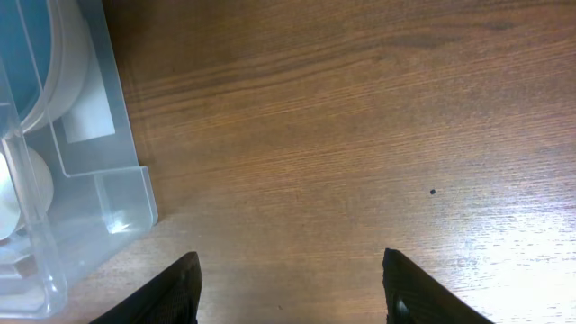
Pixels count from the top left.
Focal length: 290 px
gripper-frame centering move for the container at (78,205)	23.1 centimeters to the left / 10.7 centimeters down
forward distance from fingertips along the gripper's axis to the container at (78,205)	19.8 centimeters
